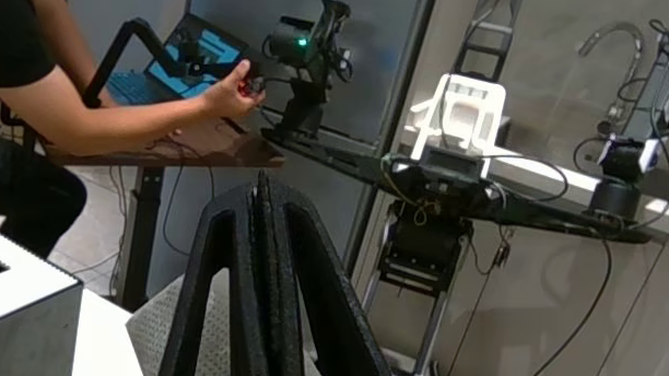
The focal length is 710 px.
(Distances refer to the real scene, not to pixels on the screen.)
the spot at (x=215, y=8) to the spot at (x=387, y=198) dist ... 0.67 m.
nearer to lens (the spot at (x=215, y=8) / the spot at (x=246, y=248)) ... The spot at (x=246, y=248).
the spot at (x=341, y=86) or the spot at (x=77, y=147) farther away ... The spot at (x=341, y=86).
farther item, the spot at (x=387, y=198) vs the spot at (x=271, y=352) ... The spot at (x=387, y=198).
straight-line distance the spot at (x=246, y=248) to the spot at (x=77, y=147) ... 1.19 m.
depth at the spot at (x=568, y=293) ... 1.55 m.
